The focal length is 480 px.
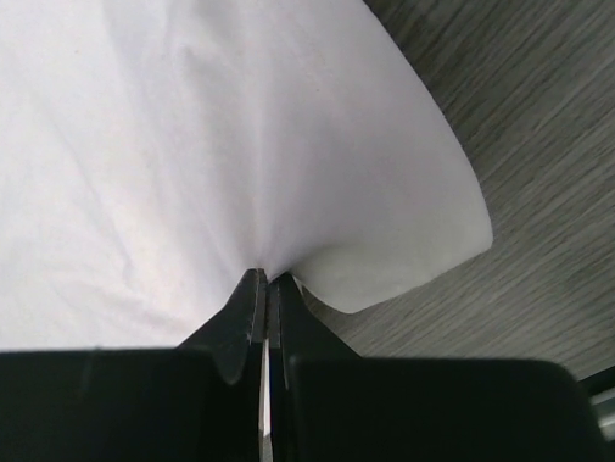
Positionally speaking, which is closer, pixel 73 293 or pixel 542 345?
pixel 542 345

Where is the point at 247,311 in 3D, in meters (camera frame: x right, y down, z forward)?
(-0.013, 0.018, 0.104)

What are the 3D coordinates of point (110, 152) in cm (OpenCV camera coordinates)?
(-9.7, -3.8, 22.8)

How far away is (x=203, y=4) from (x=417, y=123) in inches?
3.44

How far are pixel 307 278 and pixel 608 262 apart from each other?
0.10 metres

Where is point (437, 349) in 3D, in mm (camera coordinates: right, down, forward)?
(55, 50, 208)

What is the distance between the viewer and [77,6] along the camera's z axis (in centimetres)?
19.7

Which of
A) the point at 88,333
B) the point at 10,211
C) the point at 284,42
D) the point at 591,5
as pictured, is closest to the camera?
the point at 591,5

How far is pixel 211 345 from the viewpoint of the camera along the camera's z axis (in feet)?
0.28

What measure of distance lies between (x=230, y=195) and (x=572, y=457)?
182 millimetres

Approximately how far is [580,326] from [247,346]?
0.14 m

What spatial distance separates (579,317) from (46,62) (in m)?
0.25

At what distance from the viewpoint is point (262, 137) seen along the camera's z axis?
7.21 inches

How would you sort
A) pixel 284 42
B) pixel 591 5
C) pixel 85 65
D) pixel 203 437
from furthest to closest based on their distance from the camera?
pixel 85 65 → pixel 284 42 → pixel 591 5 → pixel 203 437

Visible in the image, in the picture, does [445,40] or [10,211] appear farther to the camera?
[10,211]

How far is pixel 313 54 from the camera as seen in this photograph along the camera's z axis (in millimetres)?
161

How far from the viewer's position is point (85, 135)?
0.23 meters

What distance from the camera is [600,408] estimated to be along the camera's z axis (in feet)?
0.62

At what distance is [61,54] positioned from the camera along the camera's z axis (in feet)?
0.70

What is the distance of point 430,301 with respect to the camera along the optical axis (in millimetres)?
198

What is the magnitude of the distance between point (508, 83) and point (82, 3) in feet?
0.57

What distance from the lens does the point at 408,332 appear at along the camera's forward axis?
0.687ft

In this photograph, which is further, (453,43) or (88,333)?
(88,333)
